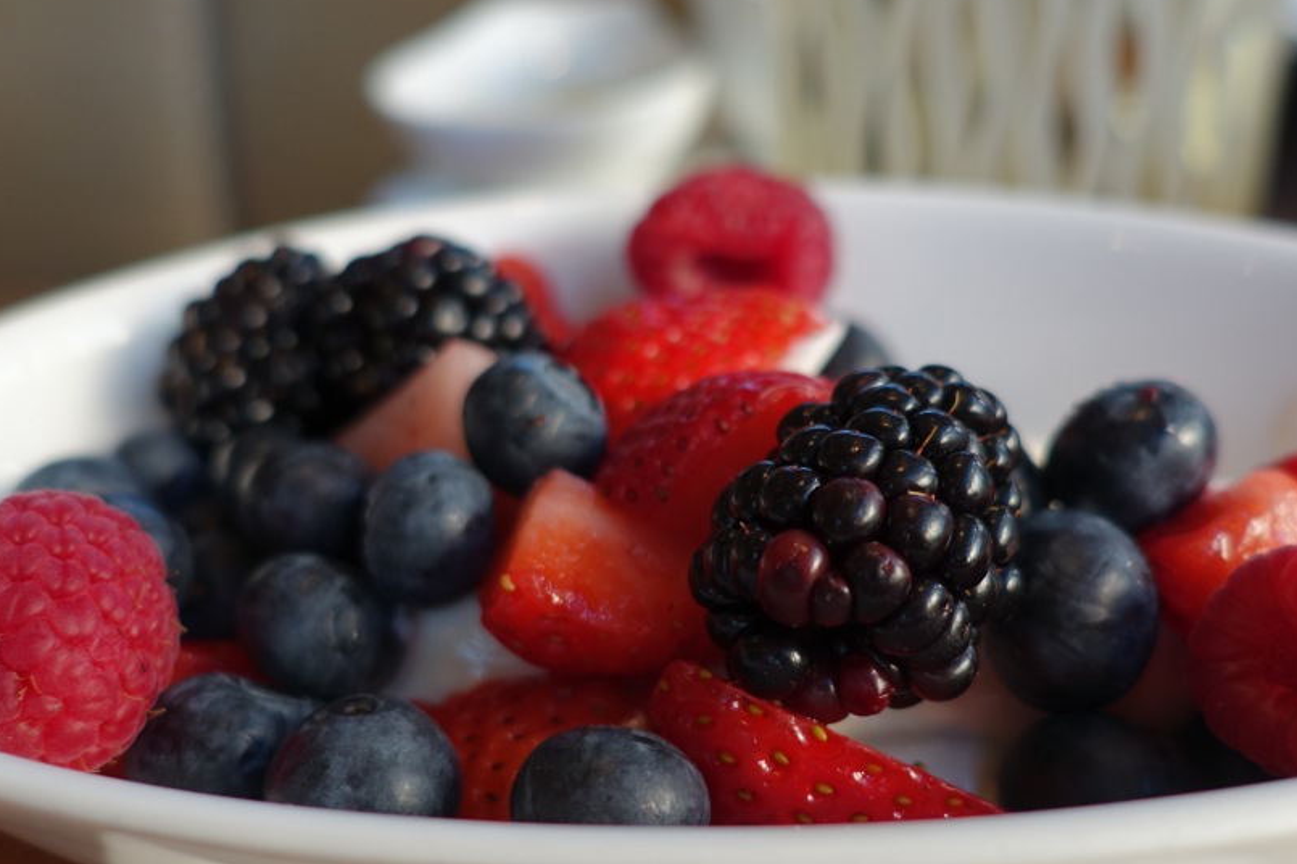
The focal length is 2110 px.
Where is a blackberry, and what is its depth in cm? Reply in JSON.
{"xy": [867, 544], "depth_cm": 15.3}
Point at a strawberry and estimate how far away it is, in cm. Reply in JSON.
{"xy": [790, 761], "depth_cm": 15.2}
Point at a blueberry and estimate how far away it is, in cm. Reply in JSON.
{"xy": [1089, 763], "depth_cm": 16.3}
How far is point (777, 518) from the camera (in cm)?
15.3
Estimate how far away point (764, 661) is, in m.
0.15
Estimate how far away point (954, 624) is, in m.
0.15
